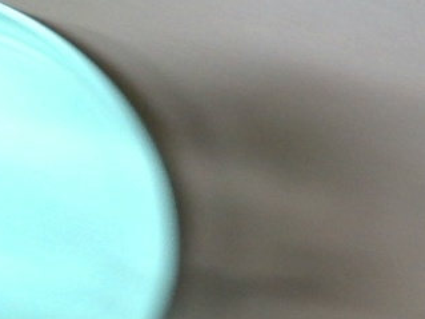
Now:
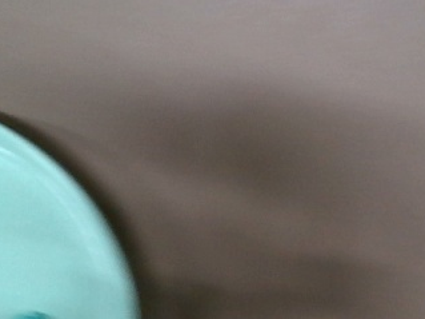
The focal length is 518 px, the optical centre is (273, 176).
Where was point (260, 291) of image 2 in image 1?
[296, 206]
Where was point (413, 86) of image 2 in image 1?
out of view
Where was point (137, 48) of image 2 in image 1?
out of view
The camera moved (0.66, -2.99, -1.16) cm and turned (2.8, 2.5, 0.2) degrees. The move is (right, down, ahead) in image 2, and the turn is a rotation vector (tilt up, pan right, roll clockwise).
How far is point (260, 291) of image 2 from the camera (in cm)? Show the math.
In image 1: (296, 206)
Lens distortion: small
With the camera's turn undone = (296, 206) rotated by (-2.8, -2.5, -0.2) degrees = (274, 231)
Shift in y = 231 − 291 = -60 px
Pixels from centre = 231 − 176 = 55 px
Depth = (focal length × move down − pixels from centre × move ahead) / shift = (518 × (-2.99) − 55 × (-1.16)) / (-60) = (-1548.82 − (-63.8)) / (-60) = -1485.02 / (-60) = 24.8 cm
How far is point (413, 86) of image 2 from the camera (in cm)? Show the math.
In image 1: out of view, so can't triangulate
Depth ≈ 22.6 cm
